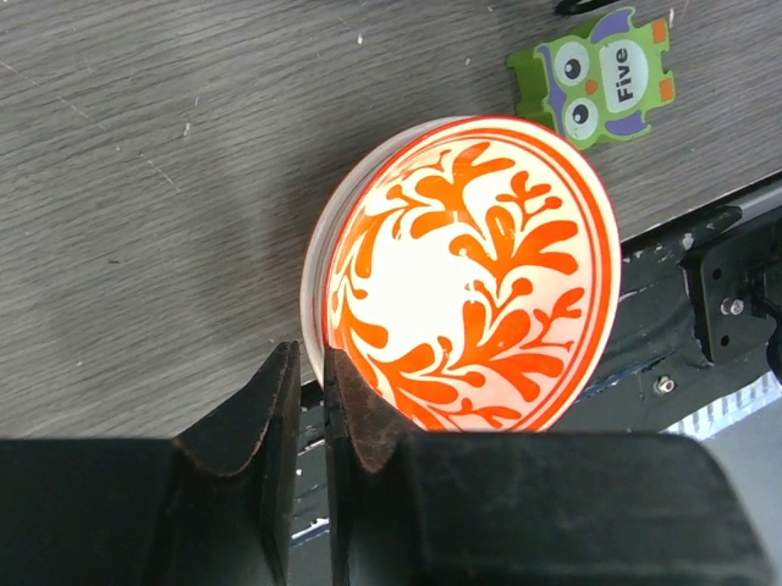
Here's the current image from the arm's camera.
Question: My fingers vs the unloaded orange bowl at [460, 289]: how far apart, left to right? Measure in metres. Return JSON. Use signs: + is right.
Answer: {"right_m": 0.057}

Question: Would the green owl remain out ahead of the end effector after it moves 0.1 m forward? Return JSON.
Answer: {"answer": true}

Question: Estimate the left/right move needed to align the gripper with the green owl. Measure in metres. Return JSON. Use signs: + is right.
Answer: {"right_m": 0.122}

